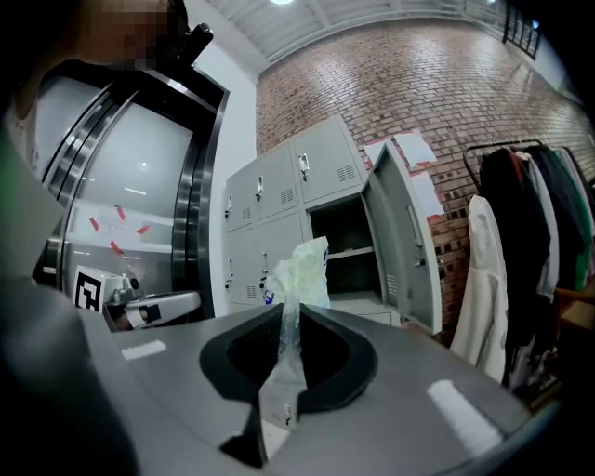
Operator: Range to the surface at (x=345, y=282)?
Robot: about 0.795 m
Operator: Determine whether the surface at (x=231, y=316) is positioned farther from the camera than the surface at (x=405, y=186). Yes or no?
Robot: no
Operator: Compute the depth of the surface at (x=363, y=181) in camera coordinates.
Robot: about 0.502 m
Operator: Is the surface at (x=323, y=313) less than 0.06 m from the camera? Yes or no?
Robot: no
Operator: If I'm looking through this camera, how far away is the surface at (x=220, y=186)?
Robot: about 0.968 m
